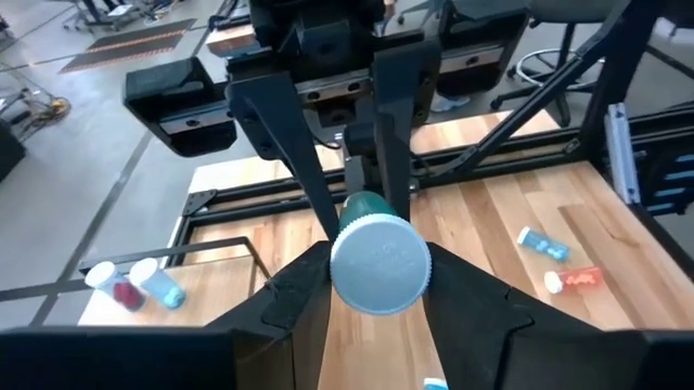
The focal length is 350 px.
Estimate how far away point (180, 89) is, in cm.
17.5
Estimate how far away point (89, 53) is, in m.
4.124
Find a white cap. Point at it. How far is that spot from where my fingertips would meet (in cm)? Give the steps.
Where the fingertips would meet: at (381, 259), depth ≈ 11.0 cm
White cap: at (382, 256), depth ≈ 9.0 cm
Ahead = object depth - fingertip depth = 9.0 - 11.0 = -2.0 cm
Right of the fingertips ≈ -0.2 cm
Down from the fingertips ≈ -0.4 cm
Total distance = √(ahead² + right² + down²) = √((-2.0)² + (-0.2)² + (-0.4)²) = 2.0 cm
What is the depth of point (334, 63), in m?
0.163
